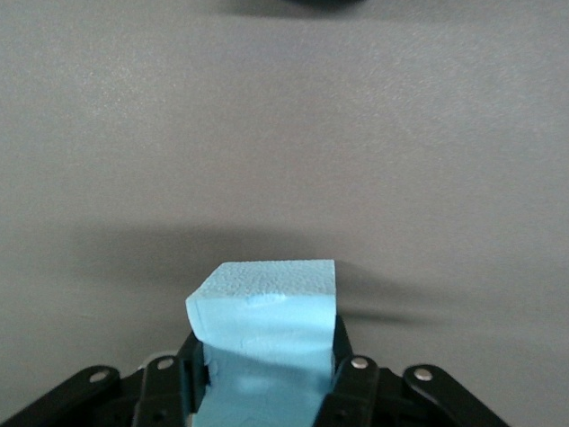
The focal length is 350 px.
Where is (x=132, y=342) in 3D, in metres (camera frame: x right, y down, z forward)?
(-0.091, 0.078, 0.208)

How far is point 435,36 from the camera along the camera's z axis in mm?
173

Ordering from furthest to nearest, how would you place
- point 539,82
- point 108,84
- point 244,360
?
point 108,84, point 539,82, point 244,360

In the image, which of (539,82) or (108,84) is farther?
(108,84)

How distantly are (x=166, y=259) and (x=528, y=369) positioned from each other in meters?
0.21

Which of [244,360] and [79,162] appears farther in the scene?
[79,162]

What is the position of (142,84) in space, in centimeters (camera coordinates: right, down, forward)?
(-7.8, -7.0, 19.0)

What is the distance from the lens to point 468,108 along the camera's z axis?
0.18m

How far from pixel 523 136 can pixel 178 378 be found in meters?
0.19

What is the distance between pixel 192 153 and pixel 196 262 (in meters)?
0.06

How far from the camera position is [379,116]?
180mm

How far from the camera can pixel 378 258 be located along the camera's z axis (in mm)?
188

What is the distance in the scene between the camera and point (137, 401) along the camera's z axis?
0.328ft

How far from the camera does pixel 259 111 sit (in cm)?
18.6

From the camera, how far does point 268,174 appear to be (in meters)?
0.19

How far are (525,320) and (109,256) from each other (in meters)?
0.24

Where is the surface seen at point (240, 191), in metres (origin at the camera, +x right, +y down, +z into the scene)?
(-0.024, -0.012, 0.192)

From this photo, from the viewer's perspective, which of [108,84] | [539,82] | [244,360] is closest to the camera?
[244,360]

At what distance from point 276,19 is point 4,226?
0.20 meters

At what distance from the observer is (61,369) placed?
0.21m

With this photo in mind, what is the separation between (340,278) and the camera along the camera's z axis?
0.19 meters

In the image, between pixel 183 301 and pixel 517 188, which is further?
pixel 183 301

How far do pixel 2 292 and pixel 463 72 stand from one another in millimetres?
293
